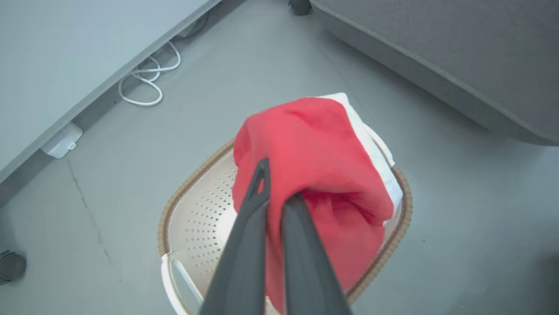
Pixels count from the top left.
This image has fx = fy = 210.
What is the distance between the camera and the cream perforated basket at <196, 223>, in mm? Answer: It's roughly 329 mm from the lens.
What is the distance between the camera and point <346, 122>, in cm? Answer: 15.8 cm.
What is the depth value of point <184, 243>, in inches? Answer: Roughly 11.5 in from the viewpoint.
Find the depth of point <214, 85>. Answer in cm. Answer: Depth: 55.0 cm.
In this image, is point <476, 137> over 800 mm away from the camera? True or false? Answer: False.
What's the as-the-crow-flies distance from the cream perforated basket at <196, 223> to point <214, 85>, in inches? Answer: Roughly 14.2 in in a straight line.
